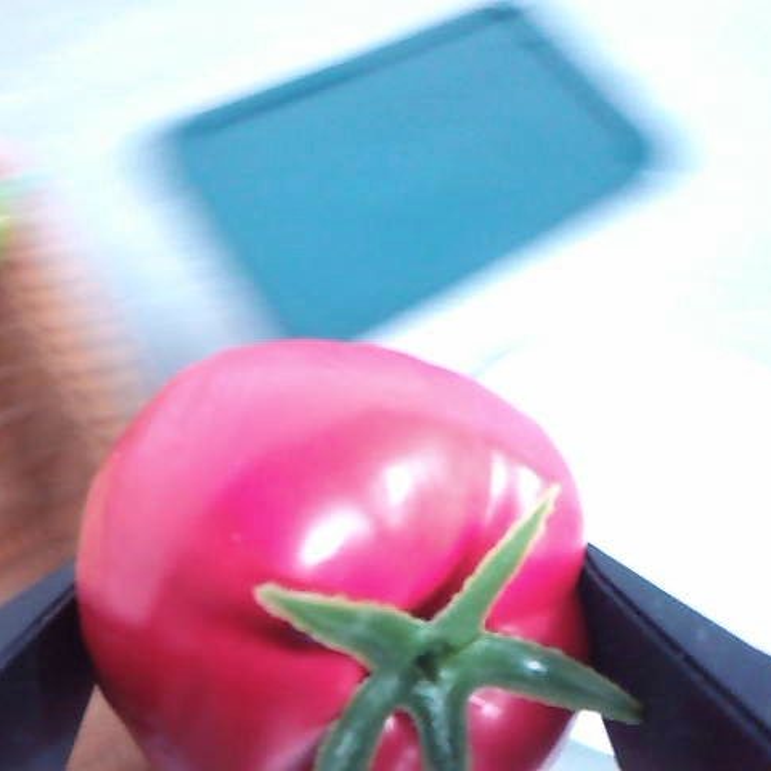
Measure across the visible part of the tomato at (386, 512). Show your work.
True size: about 7.5 cm
Opposite edges: (84, 633), (552, 446)
Size in pixels = sqrt((552 - 84)^2 + (633 - 446)^2) = 504 px
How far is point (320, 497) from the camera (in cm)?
9.5
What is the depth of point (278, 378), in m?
0.110
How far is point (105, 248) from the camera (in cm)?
36.1
